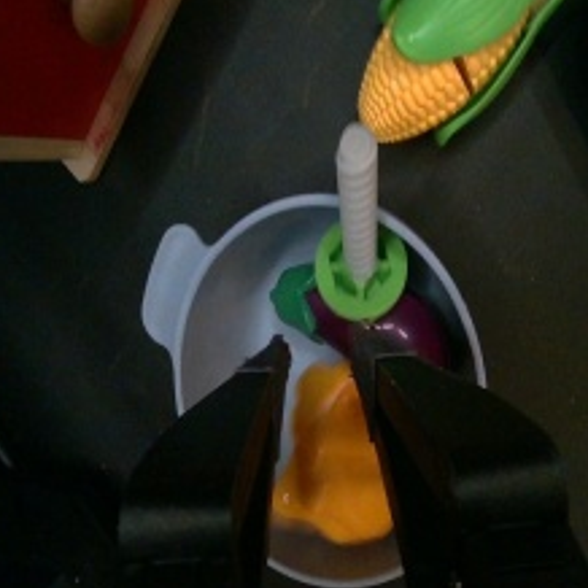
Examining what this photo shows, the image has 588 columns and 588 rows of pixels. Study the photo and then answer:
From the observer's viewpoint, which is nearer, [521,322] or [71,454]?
[521,322]

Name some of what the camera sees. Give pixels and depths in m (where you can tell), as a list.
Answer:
- orange squash [330, 451]
- pale grey bowl [198, 289]: 0.164 m
- purple eggplant [411, 343]
- red wooden box [76, 47]
- corn cob [462, 47]: 0.142 m

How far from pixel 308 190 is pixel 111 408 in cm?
14.8

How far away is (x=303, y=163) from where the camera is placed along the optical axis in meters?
0.196

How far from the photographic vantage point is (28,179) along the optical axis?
23.4cm

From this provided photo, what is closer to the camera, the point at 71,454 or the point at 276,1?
the point at 276,1

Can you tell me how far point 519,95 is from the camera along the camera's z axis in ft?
0.554

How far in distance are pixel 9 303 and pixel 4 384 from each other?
0.125ft

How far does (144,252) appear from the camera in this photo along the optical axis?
0.737 ft

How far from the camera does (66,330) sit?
0.804 feet

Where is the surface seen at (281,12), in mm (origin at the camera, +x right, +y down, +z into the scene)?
(-5, -94, 186)

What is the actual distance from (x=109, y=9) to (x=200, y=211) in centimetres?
8.2

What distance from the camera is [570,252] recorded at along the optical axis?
0.573 feet

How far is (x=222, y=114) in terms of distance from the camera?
202 mm

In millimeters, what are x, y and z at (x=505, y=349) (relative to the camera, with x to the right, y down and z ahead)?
(97, 19, 190)

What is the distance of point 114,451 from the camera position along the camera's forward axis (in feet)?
0.819

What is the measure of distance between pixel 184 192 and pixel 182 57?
0.048 m

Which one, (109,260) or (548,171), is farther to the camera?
(109,260)
